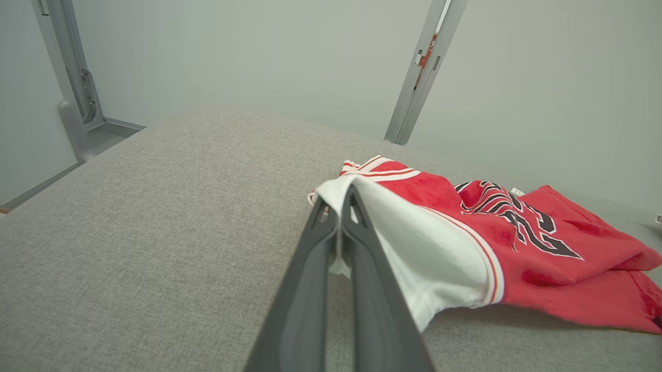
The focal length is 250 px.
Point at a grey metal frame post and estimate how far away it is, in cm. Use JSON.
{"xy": [415, 92], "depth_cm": 69.9}
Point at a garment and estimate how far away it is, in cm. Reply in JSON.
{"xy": [469, 270], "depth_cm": 13.7}
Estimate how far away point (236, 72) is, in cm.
72.8
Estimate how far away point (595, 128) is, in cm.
68.4
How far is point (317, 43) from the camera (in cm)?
66.3
